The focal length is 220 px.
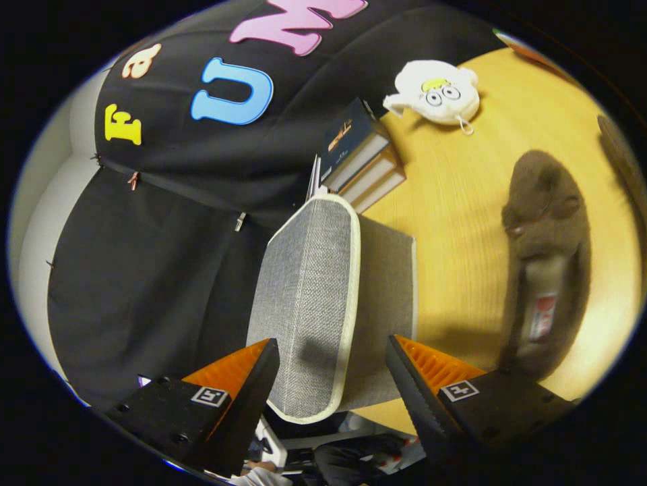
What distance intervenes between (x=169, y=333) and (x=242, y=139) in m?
1.021

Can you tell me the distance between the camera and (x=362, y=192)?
0.420 m

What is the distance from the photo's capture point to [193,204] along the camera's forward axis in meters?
1.022

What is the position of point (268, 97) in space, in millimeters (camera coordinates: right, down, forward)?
(-196, -578, 587)

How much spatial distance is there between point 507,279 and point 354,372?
0.190 meters

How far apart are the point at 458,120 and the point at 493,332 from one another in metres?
0.356

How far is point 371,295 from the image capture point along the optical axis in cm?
21.7

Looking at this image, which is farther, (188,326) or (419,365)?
(188,326)

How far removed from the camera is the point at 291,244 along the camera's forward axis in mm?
244

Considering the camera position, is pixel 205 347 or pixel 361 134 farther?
pixel 205 347

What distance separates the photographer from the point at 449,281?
237 mm

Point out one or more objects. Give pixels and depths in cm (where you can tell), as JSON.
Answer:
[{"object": "white plush toy", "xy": [439, 90]}, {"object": "black cloth wall", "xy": [166, 256], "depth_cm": 87.6}, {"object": "wooden table", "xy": [462, 223], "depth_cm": 25.2}, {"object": "brown fuzzy shoe", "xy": [547, 262]}, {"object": "grey fabric storage box", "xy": [307, 298], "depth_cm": 18.0}]

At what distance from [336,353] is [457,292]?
164 millimetres

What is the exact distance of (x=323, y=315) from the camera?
0.173m

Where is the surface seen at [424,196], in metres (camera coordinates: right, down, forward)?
(0.170, -0.093, 0.339)

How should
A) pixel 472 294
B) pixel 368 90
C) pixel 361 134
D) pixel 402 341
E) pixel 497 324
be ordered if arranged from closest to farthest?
pixel 402 341 → pixel 497 324 → pixel 472 294 → pixel 361 134 → pixel 368 90

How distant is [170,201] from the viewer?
0.964 metres

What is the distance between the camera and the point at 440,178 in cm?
31.9
